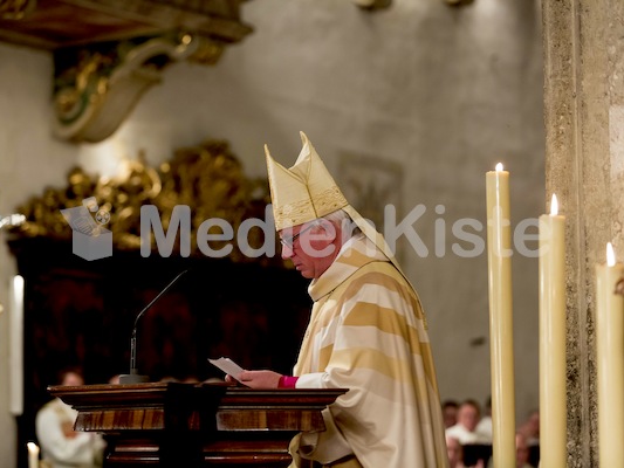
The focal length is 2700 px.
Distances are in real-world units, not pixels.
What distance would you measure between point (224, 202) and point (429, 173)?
532cm

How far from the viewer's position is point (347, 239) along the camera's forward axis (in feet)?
27.6

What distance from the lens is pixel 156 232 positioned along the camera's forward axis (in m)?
21.8

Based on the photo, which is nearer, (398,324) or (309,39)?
(398,324)

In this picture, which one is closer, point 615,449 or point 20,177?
point 615,449

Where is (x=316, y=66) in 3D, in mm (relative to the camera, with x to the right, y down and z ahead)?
(44, -1575, 25360)

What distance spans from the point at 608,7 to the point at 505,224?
1389 mm

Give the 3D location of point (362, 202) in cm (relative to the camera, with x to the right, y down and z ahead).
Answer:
(49, -30, 2630)

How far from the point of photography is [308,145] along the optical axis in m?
8.32

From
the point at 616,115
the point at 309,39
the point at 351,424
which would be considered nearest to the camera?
the point at 616,115

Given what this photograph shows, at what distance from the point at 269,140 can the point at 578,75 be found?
18.0 m

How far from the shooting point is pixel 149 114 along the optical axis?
72.0ft

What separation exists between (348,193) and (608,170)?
65.2 feet

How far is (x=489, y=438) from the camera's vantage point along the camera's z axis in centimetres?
2343

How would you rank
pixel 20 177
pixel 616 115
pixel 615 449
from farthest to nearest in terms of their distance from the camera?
pixel 20 177, pixel 616 115, pixel 615 449

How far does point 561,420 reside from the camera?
444 centimetres

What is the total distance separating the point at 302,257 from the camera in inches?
331

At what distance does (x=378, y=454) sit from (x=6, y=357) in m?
12.5

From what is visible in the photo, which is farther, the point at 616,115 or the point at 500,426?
the point at 616,115

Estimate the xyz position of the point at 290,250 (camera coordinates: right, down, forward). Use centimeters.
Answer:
(-7, 5, 841)

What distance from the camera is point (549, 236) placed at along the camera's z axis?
4.40 metres

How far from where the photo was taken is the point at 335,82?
25.7m

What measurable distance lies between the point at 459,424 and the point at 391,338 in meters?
15.5
